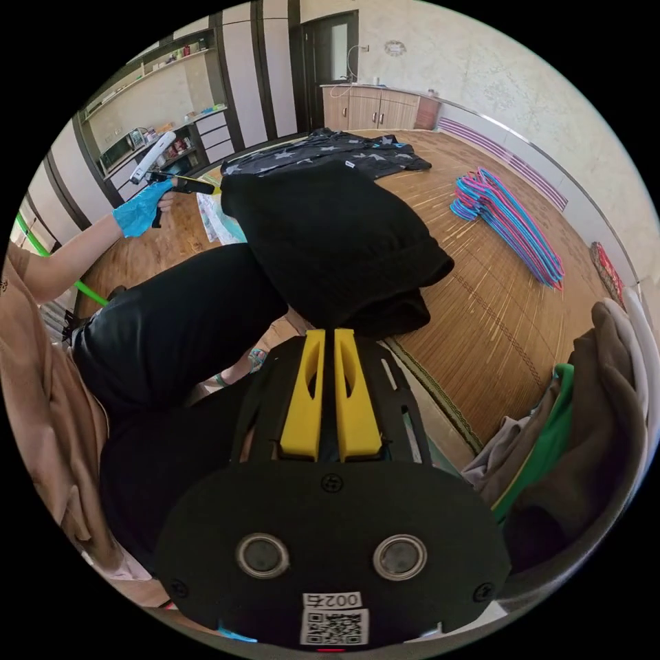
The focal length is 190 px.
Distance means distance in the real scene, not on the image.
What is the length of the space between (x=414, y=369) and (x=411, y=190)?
19.94 inches

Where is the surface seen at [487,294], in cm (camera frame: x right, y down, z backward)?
(31.1, -7.9, -30.5)

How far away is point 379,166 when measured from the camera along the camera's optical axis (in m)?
0.480

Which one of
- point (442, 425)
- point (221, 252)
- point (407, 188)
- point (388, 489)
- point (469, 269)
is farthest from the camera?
point (407, 188)

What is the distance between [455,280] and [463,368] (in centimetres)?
16.6

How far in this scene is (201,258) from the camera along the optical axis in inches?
10.33

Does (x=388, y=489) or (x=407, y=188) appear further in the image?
(x=407, y=188)

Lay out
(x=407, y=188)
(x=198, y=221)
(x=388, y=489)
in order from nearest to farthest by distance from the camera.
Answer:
1. (x=388, y=489)
2. (x=407, y=188)
3. (x=198, y=221)

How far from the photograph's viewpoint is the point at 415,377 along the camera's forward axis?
0.246 metres

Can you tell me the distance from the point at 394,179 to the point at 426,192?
0.342 feet

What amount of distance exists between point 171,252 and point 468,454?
2048 millimetres

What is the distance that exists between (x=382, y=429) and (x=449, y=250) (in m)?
0.419

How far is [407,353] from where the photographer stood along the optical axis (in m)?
0.256

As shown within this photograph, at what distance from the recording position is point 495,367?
0.253 m

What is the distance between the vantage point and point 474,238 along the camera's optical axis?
36.8 cm

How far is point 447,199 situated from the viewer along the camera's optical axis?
0.432 m

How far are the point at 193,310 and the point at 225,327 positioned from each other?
56mm

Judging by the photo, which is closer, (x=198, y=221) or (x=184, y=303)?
(x=184, y=303)

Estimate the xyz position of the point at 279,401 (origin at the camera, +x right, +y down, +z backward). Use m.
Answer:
(-0.021, 0.027, -0.073)

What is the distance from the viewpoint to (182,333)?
0.232m

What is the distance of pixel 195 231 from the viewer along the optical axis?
1.283 meters

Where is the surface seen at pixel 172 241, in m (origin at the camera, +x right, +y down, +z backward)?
(-1.444, -0.837, -1.262)

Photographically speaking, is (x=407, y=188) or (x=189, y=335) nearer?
(x=189, y=335)
